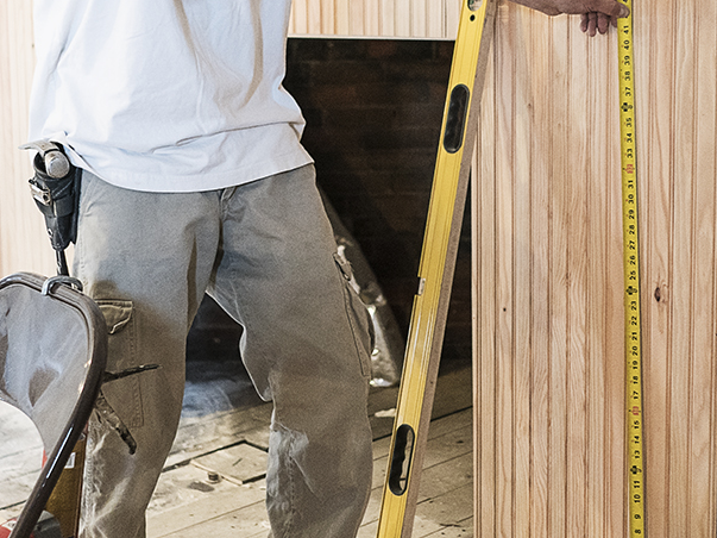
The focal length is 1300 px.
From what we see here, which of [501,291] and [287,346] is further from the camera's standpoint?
[501,291]

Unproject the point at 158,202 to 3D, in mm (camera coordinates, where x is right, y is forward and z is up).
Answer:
(-316, 2037, 104)

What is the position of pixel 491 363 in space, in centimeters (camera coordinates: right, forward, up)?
(26, 261, -18)

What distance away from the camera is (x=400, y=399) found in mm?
2451

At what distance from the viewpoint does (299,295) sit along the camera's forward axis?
2154 mm

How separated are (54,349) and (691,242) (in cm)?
110

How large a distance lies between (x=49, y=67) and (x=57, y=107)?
0.22ft

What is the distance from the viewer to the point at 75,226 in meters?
2.13

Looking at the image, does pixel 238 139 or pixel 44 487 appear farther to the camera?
pixel 238 139

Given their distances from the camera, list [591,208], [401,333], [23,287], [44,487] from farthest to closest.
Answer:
1. [401,333]
2. [591,208]
3. [23,287]
4. [44,487]

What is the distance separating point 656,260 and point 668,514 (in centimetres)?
45

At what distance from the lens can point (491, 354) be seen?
102 inches

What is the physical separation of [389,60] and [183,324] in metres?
2.52

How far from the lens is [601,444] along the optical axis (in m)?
2.44

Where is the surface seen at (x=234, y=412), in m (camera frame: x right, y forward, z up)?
(-0.36, 3.81, -0.41)

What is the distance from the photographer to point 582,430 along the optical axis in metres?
2.46

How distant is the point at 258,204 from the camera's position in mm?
2122

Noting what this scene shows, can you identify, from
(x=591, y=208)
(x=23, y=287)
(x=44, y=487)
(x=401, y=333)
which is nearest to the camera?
(x=44, y=487)

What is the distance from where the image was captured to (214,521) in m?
3.03

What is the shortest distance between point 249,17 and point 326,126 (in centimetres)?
240

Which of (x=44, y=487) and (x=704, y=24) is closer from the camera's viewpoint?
(x=44, y=487)

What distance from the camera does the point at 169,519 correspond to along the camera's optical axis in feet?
9.99

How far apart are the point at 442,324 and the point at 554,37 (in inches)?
22.5
